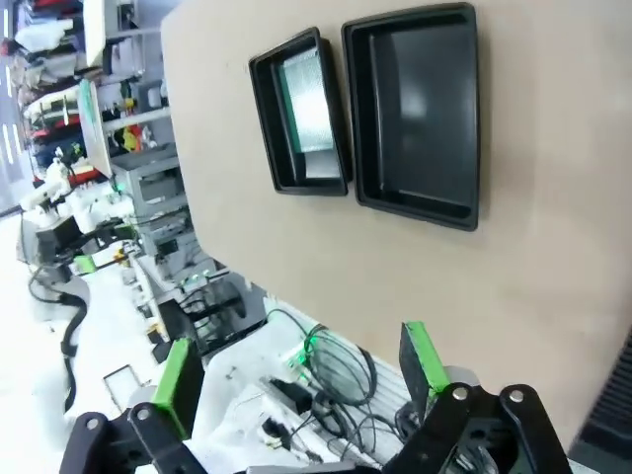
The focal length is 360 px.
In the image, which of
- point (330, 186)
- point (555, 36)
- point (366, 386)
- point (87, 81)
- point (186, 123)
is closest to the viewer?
point (555, 36)

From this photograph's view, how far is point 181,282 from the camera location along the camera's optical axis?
2.916 meters

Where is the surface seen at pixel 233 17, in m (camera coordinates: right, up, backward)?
(-0.129, 0.352, -0.461)

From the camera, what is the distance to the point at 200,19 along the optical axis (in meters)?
0.532

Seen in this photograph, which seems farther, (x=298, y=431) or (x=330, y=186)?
(x=298, y=431)

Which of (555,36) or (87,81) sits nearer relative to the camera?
(555,36)

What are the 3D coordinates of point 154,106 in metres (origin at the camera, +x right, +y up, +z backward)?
(-1.302, 1.118, -2.502)

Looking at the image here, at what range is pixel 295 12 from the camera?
1.216 ft

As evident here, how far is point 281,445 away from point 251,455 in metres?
0.123

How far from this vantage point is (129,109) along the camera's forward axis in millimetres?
2511

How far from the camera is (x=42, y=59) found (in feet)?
10.360

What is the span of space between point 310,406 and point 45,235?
0.857 metres

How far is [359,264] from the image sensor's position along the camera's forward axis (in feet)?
1.482

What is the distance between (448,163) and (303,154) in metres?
0.210

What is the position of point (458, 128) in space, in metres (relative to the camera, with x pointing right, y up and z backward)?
(0.123, 0.103, -0.285)

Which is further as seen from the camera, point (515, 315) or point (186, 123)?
point (186, 123)

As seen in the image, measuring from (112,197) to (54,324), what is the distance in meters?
2.312

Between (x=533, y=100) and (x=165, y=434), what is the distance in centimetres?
30.3

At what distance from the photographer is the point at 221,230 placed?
2.443 ft

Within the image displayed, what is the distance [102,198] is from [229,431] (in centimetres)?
220.2

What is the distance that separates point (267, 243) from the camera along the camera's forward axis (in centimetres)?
61.5

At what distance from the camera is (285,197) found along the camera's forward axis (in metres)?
0.524

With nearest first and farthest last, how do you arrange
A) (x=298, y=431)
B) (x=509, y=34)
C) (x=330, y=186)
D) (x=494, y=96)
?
(x=509, y=34) < (x=494, y=96) < (x=330, y=186) < (x=298, y=431)
